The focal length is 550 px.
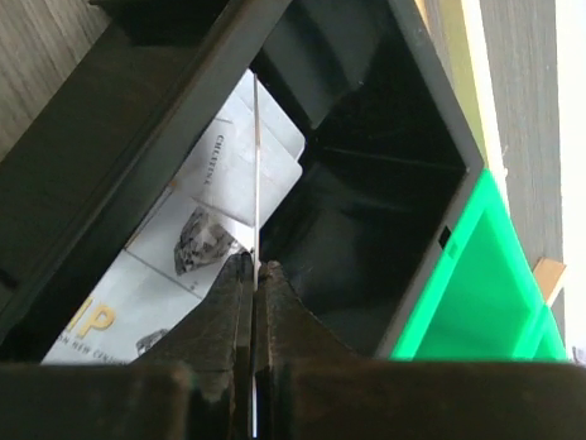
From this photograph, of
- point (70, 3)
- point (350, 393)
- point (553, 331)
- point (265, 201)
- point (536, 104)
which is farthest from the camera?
point (536, 104)

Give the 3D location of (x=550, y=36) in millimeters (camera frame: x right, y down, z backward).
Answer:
(195, -140, -419)

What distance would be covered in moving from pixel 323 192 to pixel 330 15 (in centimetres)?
8.1

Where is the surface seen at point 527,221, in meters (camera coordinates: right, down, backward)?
(0.195, 0.001, -0.464)

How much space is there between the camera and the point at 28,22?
0.149m

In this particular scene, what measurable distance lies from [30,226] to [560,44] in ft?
1.446

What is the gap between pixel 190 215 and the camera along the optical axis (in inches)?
7.13

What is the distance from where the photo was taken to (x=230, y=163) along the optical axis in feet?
0.626

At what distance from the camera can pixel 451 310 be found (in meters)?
0.291

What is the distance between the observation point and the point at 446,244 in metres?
0.192

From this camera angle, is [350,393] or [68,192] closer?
[350,393]

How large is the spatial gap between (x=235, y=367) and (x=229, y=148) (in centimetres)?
12.4

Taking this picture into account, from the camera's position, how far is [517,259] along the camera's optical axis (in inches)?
9.29

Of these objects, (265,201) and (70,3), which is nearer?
(70,3)

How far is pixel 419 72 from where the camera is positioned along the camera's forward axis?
16.0 centimetres

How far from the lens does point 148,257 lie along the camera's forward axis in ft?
0.574

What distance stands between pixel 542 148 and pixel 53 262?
0.445 m

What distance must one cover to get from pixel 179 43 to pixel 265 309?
0.220 feet

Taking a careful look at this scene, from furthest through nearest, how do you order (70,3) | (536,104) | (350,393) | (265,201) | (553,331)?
1. (536,104)
2. (553,331)
3. (265,201)
4. (70,3)
5. (350,393)

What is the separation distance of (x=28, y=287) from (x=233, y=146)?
0.109 metres

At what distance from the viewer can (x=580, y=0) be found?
423 mm

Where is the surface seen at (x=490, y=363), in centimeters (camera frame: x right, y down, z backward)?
(1.2, 0.9, -3.5)
